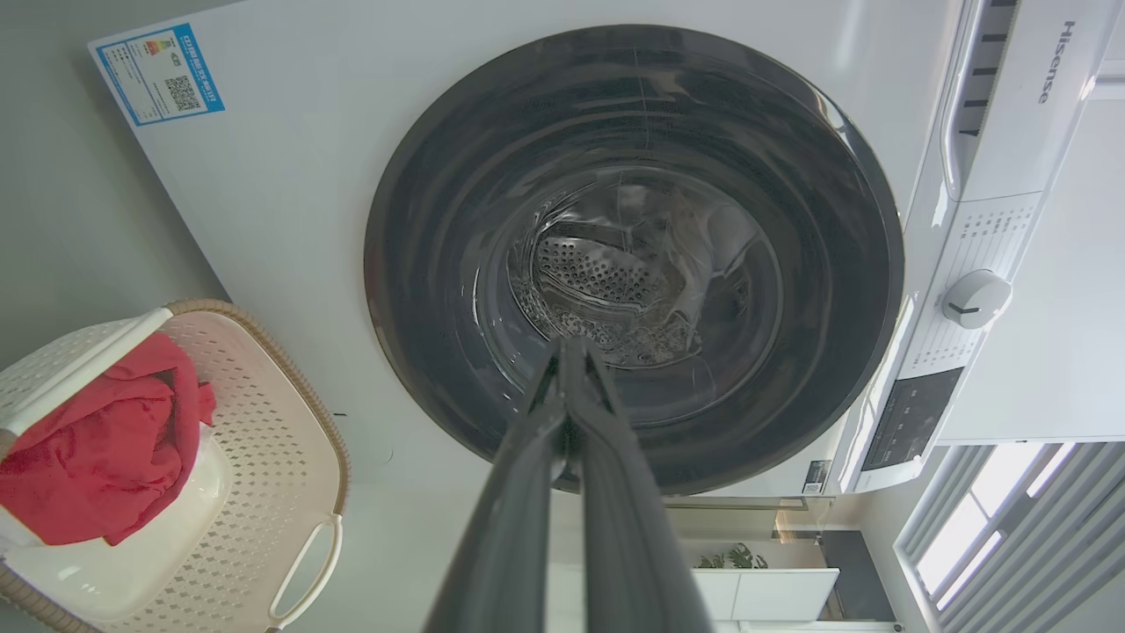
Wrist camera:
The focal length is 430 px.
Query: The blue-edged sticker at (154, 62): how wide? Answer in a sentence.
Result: Side to side, the width of the blue-edged sticker at (154, 62) is about 0.068 meters.
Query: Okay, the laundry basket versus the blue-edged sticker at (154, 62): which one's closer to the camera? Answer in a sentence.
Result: Comparing the laundry basket with the blue-edged sticker at (154, 62), the nearer to the camera is the blue-edged sticker.
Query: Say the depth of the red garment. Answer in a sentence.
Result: The distance between the lens and the red garment is 0.284 meters.
